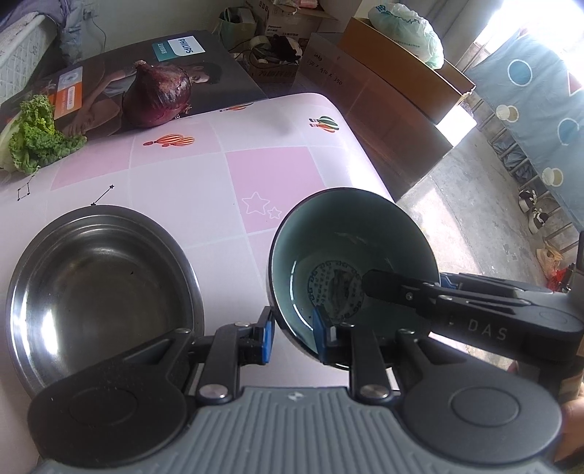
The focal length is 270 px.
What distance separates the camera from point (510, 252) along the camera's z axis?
3.837 feet

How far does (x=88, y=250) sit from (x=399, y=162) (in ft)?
2.65

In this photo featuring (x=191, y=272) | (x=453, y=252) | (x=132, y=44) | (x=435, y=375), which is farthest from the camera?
(x=453, y=252)

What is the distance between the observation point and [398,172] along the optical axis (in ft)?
2.58

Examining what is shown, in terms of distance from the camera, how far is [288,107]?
1.157 ft

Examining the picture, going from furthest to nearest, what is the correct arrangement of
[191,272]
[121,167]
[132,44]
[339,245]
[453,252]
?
1. [453,252]
2. [132,44]
3. [121,167]
4. [339,245]
5. [191,272]

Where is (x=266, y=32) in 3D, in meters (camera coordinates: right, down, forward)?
(-0.137, -1.045, 0.998)

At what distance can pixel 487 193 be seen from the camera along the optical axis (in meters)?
1.30

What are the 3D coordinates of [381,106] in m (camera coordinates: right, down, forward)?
(0.253, -0.416, 0.683)

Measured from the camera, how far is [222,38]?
3.362 feet

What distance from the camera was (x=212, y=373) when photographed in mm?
68

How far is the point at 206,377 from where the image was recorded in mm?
65

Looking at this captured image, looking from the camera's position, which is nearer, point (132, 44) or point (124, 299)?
point (124, 299)

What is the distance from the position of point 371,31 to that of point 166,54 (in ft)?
1.73

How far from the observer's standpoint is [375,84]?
65.1cm

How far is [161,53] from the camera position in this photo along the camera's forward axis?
401mm

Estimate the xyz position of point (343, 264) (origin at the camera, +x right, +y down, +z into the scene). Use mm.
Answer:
(35, 10, 194)

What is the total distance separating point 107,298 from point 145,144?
181 mm

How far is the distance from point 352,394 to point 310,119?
35.4 centimetres

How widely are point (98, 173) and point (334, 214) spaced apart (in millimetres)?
242

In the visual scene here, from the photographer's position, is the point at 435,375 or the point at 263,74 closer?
the point at 435,375

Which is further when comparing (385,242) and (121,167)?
(121,167)

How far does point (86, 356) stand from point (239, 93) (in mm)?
427
